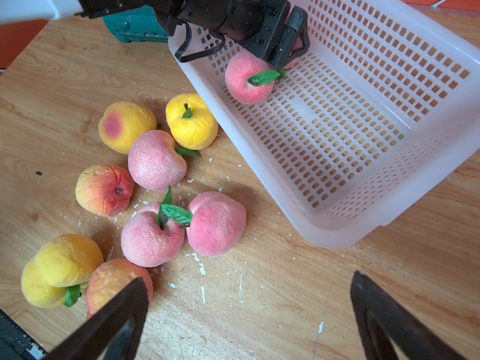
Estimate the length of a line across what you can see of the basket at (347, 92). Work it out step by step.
Real span: about 26.8 cm
Edge pixels: (250, 166), (440, 24)
Apparent span = sqrt((440 - 250)^2 + (166 - 24)^2) = 237 px
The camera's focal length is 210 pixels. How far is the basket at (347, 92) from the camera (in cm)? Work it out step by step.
Distance = focal length * real span / apparent span = 210 * 26.8 / 237 = 23.7 cm
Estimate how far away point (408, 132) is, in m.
0.304
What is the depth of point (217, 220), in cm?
23.6
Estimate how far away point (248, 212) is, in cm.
30.8
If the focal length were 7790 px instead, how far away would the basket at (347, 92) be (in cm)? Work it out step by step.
Distance = focal length * real span / apparent span = 7790 * 26.8 / 237 = 880.9 cm
